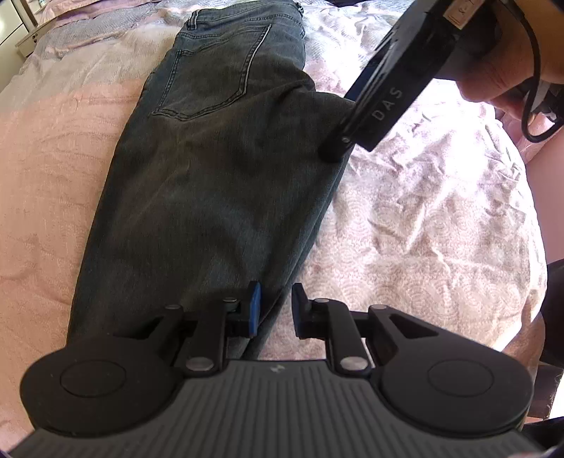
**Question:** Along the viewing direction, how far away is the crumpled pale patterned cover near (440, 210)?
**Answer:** The estimated depth of the crumpled pale patterned cover near (440, 210) from the camera is 204 millimeters.

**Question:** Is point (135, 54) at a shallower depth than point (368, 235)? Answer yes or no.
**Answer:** No

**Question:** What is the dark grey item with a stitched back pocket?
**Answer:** A pair of jeans

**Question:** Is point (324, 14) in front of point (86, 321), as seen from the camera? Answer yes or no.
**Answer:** No

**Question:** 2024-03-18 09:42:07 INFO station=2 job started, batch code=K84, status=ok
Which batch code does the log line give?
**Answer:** K84

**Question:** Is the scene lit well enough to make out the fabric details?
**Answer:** Yes, the light is bright enough to see the stitching and wrinkles clearly.

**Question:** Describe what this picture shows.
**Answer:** A pair of dark jeans lies on a wrinkled, pale pink and cream quilted cover, with black gripper jaws at the bottom of the view and a hand holding another black device at the upper right gripping the fabric.

